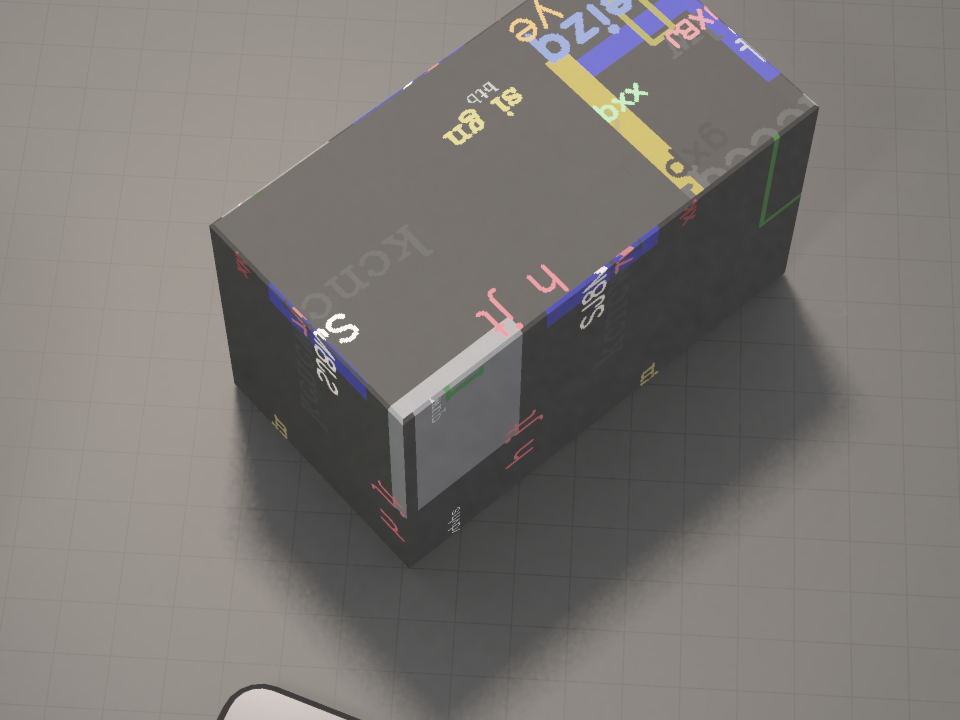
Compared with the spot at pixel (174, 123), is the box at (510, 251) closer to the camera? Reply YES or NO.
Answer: YES
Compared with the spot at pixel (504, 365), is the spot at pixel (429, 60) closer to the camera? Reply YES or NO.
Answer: NO
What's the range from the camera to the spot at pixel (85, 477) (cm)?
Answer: 63.7
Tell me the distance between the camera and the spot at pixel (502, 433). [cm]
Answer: 60.5
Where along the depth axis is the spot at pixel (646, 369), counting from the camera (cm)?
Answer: 64.3
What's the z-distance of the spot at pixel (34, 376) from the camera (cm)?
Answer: 65.0
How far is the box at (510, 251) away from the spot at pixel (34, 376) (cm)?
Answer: 13.9
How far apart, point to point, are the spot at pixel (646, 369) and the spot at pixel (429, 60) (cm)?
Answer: 11.2
